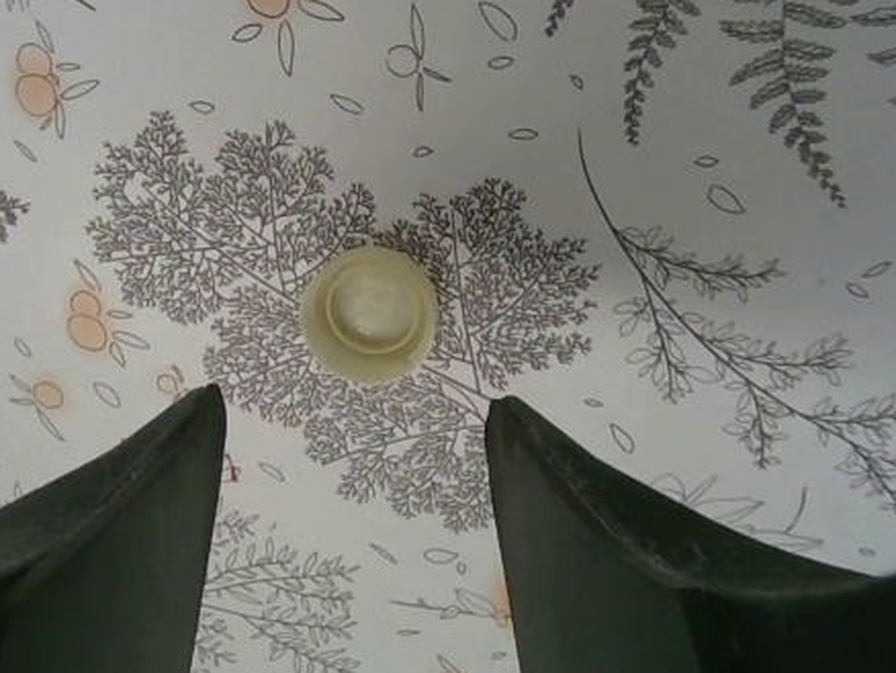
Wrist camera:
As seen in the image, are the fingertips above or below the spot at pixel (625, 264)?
below
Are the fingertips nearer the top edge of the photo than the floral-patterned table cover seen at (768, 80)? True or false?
false
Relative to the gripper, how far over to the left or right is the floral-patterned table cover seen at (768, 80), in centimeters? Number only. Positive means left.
-8.1
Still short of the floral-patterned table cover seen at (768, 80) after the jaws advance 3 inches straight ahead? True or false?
false
